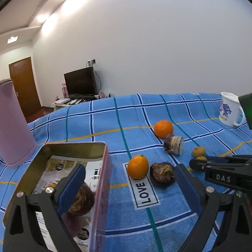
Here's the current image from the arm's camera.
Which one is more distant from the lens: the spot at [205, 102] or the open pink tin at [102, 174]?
the spot at [205, 102]

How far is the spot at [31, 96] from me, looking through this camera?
about 3022 mm

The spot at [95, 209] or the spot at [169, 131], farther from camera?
the spot at [169, 131]

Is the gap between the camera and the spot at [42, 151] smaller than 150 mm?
no

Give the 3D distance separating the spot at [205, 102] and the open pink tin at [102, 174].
about 422 mm

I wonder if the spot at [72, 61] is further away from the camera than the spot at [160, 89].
yes

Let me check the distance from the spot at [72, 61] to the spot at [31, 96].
about 2550 mm

